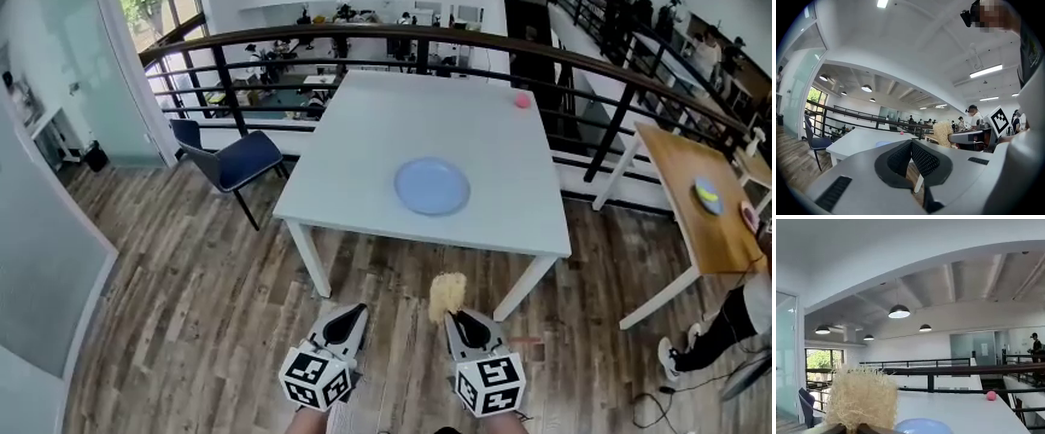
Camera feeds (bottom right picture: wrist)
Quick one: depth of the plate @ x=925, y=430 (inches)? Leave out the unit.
23.1

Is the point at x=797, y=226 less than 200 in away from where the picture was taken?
Yep.

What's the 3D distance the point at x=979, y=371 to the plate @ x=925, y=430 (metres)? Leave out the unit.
0.965

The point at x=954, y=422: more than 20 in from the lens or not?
Yep.

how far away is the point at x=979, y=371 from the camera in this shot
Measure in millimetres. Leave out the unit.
1363

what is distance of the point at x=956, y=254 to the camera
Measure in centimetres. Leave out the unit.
163.3

